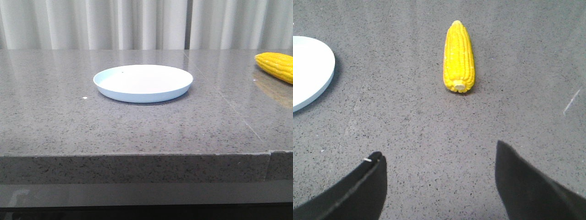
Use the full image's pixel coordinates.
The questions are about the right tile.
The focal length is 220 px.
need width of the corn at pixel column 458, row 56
5.0 centimetres wide.
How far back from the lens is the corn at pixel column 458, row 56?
Maybe 36.7 centimetres.
